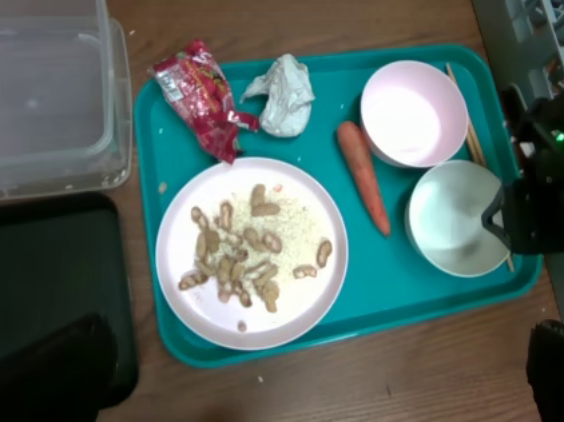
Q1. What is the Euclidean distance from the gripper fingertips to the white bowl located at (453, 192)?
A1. 39.2 cm.

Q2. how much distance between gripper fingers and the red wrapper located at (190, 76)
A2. 39.6 cm.

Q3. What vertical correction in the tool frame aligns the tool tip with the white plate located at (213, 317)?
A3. Down: 23.0 cm.

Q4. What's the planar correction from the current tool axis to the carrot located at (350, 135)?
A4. Right: 2.8 cm and down: 8.6 cm.

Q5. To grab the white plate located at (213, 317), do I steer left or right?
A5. Left.

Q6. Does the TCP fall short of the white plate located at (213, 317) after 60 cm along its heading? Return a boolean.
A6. False

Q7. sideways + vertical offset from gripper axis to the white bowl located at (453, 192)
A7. Right: 13.7 cm and down: 14.0 cm.

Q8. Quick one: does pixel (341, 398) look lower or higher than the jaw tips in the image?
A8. Lower.

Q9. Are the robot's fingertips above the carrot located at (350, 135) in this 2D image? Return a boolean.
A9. False.

